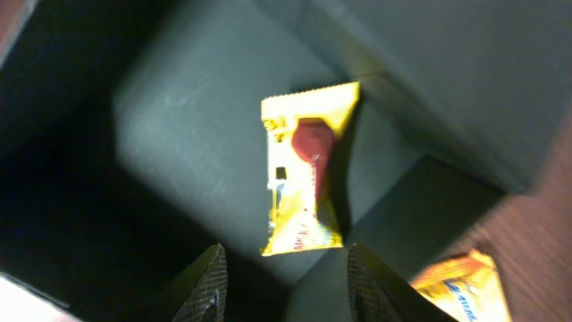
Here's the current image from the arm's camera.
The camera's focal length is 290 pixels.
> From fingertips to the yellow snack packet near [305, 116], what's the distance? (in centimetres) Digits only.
9.8
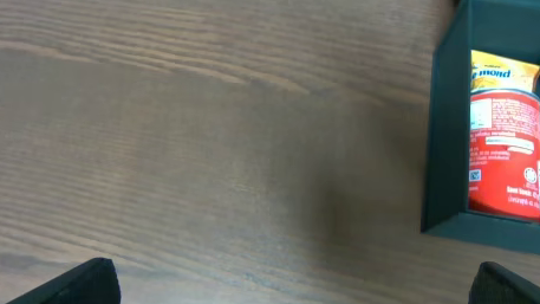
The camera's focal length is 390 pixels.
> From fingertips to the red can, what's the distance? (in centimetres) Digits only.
22.1
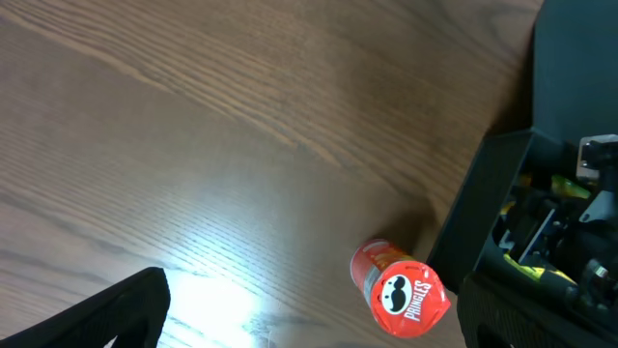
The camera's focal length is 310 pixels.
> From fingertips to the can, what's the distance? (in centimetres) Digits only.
22.0
